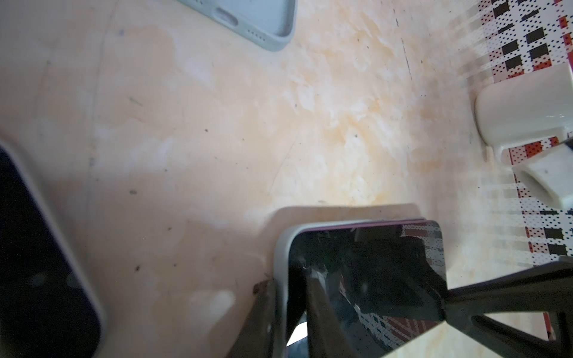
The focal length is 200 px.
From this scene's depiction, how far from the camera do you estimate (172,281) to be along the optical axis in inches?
3.11

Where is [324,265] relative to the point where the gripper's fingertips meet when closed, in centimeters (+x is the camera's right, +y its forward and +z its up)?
(1.8, 0.9, 0.8)

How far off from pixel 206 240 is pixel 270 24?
0.116m

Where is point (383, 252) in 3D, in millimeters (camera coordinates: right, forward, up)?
(57, 124, -44)

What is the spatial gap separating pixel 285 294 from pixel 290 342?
20 mm

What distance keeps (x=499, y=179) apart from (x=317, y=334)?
1.429 ft

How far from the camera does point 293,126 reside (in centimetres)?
12.0

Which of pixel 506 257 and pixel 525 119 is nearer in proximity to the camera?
pixel 525 119

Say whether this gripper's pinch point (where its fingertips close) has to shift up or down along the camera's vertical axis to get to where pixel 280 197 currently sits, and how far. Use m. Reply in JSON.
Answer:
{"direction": "up", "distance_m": 0.040}

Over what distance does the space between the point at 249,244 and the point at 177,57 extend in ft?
0.283

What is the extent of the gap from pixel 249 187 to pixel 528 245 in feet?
1.867

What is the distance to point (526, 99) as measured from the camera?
0.848 ft

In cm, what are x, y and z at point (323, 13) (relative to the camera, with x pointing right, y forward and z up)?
(2.4, 14.7, 11.2)

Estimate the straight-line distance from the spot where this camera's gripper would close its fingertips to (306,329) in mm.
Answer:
18

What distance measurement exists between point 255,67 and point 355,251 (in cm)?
11.0

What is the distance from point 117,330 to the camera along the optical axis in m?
0.069

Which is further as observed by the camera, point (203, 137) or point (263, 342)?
point (203, 137)

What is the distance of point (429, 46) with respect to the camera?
0.802ft

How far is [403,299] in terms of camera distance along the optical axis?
13.0cm

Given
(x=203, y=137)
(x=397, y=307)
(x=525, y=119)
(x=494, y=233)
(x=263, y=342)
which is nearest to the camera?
(x=263, y=342)

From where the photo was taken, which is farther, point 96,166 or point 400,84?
point 400,84

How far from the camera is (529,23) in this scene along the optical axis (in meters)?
0.395

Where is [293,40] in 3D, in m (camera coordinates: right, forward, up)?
(0.002, 0.128, 0.081)

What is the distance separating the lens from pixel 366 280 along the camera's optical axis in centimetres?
11.6

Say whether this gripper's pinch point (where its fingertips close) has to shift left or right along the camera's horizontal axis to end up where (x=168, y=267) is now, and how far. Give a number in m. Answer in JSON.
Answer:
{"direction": "left", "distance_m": 0.047}

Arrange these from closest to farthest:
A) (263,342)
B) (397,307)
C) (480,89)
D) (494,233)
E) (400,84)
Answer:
(263,342)
(397,307)
(400,84)
(494,233)
(480,89)

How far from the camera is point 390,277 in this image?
0.125 meters
